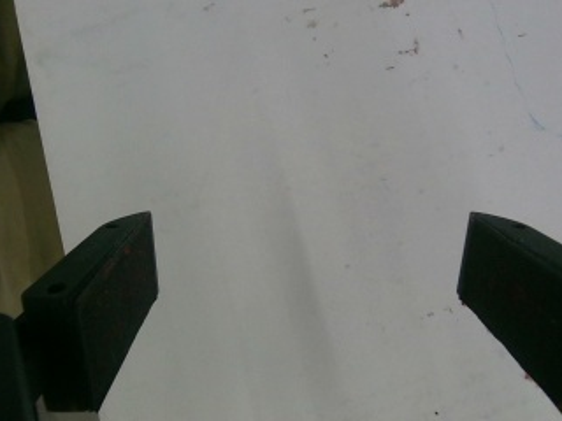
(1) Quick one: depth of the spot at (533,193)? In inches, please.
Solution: 9
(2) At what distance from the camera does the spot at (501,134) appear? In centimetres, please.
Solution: 24
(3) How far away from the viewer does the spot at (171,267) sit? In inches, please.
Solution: 9
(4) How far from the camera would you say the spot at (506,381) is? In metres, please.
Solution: 0.23
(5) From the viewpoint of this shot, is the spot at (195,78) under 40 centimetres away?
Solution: yes
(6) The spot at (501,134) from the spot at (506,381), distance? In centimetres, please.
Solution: 15
